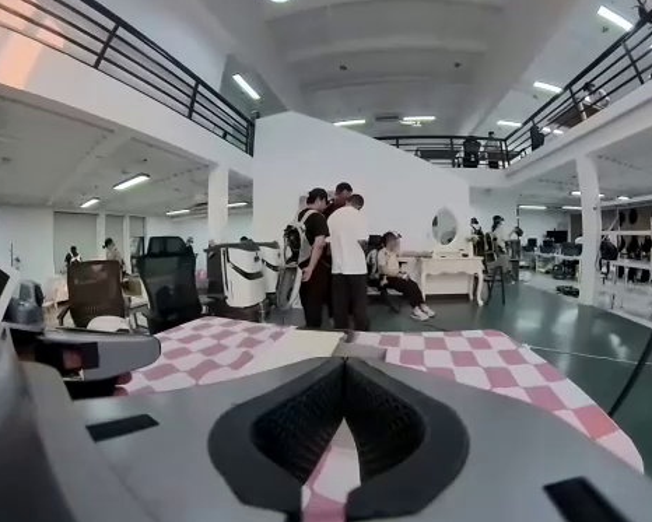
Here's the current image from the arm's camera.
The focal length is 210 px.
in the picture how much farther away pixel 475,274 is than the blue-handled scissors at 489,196 No blue-handled scissors in view, so I can't say.
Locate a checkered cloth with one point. 495,364
